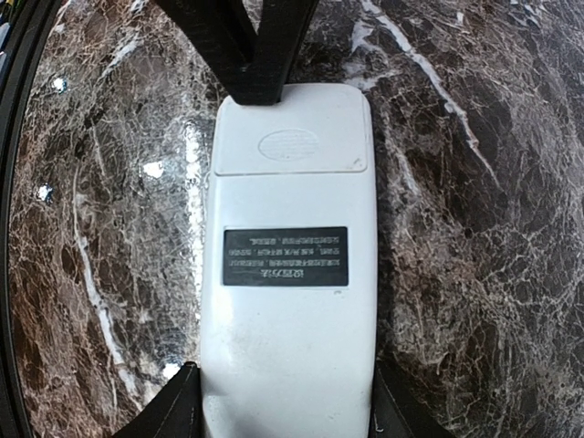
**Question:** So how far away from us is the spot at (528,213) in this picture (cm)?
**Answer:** I'd say 9.7 cm.

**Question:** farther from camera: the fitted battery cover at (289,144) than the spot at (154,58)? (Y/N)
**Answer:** N.

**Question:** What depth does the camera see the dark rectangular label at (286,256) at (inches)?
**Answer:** Maybe 3.5 in.

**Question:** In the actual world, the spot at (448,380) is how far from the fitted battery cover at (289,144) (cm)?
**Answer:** Roughly 9.9 cm.

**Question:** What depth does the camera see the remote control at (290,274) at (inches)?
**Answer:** It's 3.5 in away.

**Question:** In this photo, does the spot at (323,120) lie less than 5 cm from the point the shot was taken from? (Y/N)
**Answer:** N.

